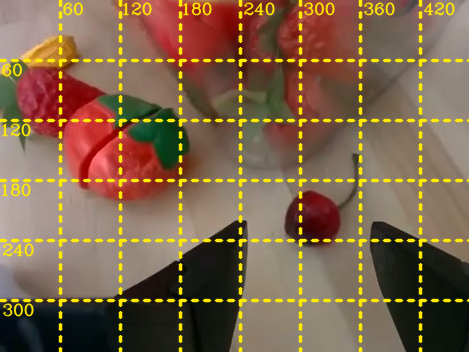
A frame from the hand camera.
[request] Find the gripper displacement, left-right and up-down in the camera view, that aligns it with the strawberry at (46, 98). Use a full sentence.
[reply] Lining up the fingers on the strawberry at (46, 98) means moving them 11.1 cm left and 4.2 cm up.
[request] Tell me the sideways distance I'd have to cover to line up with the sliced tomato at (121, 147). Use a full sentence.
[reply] The horizontal offset in the image from the tool tip to the sliced tomato at (121, 147) is 6.7 cm left.
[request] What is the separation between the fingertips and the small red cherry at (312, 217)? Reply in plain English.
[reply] Distance from the fingertips to the small red cherry at (312, 217): 1.4 cm.
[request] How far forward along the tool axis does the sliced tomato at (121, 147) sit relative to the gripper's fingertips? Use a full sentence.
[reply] The remaining forward travel before the fingers are even with the sliced tomato at (121, 147) is 1.2 cm.
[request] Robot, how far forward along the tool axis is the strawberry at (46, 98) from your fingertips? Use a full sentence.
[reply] Counting only the direction the gripper points, the strawberry at (46, 98) is ahead of the jaw tips by 4.1 cm.
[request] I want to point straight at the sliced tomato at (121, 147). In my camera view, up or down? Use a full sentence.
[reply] To point right at the sliced tomato at (121, 147), the image-frame shift for the gripper is up.
